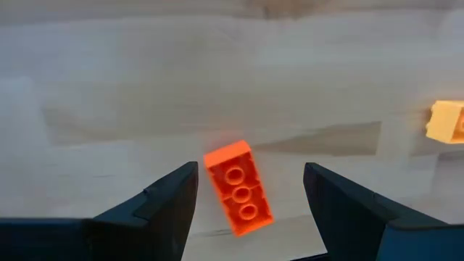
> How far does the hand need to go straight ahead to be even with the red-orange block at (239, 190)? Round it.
5 centimeters
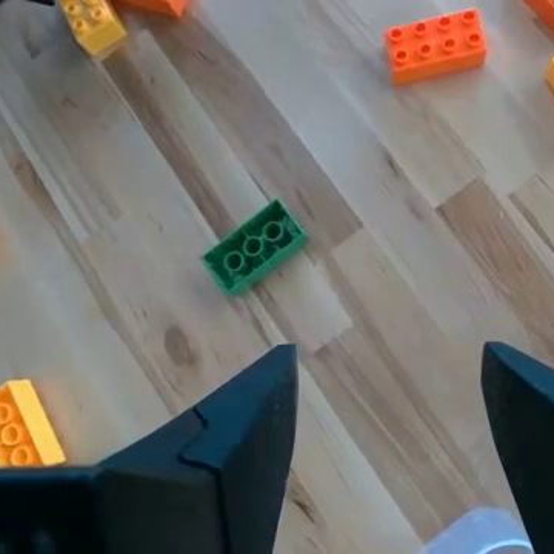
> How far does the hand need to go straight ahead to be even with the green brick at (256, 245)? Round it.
22 centimeters
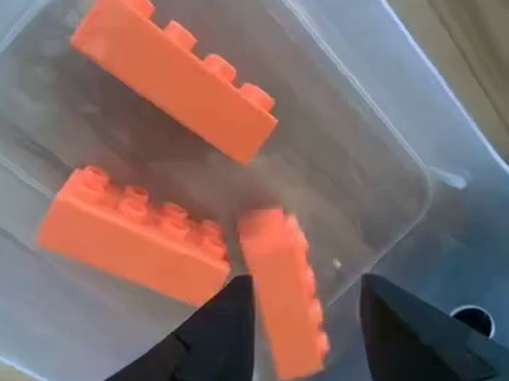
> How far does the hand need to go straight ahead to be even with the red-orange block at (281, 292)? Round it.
5 centimeters
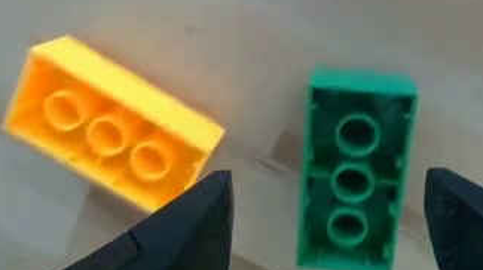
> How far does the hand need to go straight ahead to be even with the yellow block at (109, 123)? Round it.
5 centimeters
